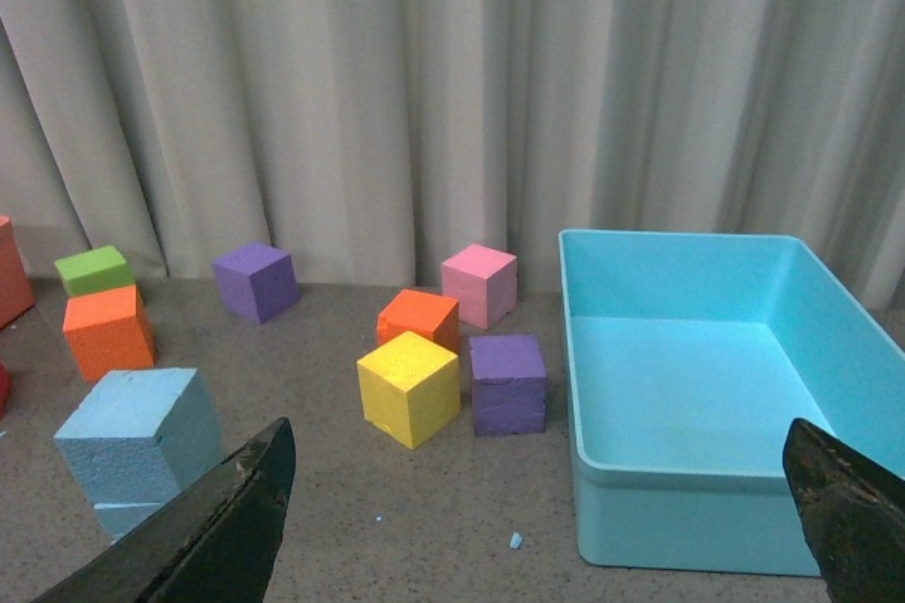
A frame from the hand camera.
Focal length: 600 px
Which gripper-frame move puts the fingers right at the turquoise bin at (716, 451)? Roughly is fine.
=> The gripper-frame move from the fingertips to the turquoise bin at (716, 451) is 18 centimetres to the right, 27 centimetres down and 27 centimetres forward.
